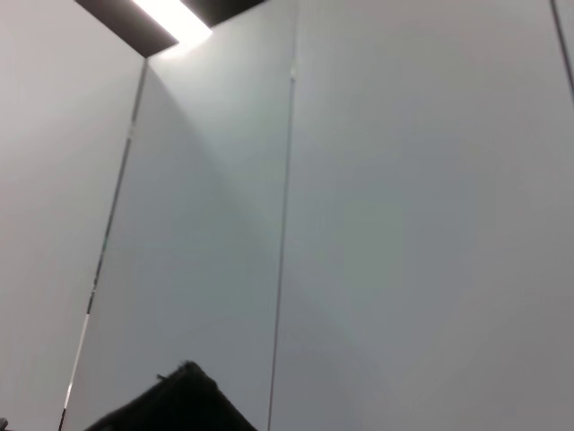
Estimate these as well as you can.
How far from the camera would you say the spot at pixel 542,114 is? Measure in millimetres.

624 millimetres

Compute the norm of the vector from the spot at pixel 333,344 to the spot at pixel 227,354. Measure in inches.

6.8 inches

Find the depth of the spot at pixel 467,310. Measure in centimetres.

58.5 centimetres

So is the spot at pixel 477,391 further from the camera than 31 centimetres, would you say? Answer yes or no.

yes

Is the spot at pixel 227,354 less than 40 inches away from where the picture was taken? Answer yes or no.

yes

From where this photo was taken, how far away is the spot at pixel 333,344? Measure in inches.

26.2 inches

